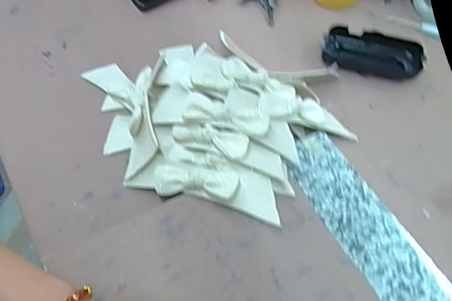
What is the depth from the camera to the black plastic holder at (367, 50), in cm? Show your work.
Opposite edges: (323, 42), (424, 65)
Actual span parallel to the image plane ~ 12.3 cm
Apparent span = sqrt((424 - 323)**2 + (65 - 42)**2) = 104 px
Focal length ~ 400 px
Distance from the camera = focal length * actual span / apparent span = 400 * 12.3 / 104 = 47.3 cm
